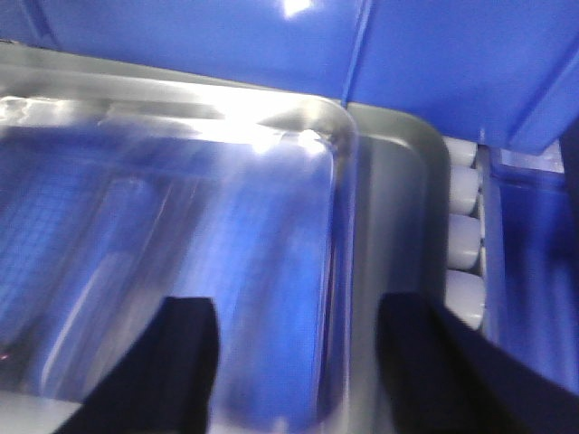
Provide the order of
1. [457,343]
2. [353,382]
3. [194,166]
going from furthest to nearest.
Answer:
[194,166]
[353,382]
[457,343]

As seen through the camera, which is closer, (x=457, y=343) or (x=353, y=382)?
(x=457, y=343)

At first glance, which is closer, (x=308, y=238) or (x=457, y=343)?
(x=457, y=343)

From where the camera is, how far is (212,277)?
0.238m

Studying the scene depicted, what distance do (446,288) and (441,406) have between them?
6.55 inches

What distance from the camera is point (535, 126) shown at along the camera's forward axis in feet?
0.899

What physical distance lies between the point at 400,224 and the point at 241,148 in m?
0.108

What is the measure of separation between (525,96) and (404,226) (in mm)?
105

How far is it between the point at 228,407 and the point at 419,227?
136 mm

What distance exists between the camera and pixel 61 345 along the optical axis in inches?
8.76

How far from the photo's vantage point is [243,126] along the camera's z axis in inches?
11.35

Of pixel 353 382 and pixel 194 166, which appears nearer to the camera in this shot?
pixel 353 382

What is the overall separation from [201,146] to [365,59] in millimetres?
112

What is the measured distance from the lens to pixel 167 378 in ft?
0.254

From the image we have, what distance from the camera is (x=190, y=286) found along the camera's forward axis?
0.237 metres

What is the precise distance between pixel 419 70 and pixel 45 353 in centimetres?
24.9

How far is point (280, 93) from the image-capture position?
0.925ft

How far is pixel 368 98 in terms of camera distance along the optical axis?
0.929 feet

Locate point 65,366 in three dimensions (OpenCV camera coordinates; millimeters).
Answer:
(-108, 80, 219)

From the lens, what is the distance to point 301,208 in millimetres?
256

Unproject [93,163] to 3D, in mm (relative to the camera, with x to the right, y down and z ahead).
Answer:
(-120, -25, 277)

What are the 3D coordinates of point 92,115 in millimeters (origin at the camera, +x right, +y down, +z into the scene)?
(-129, -58, 296)

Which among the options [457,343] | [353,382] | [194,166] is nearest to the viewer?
[457,343]
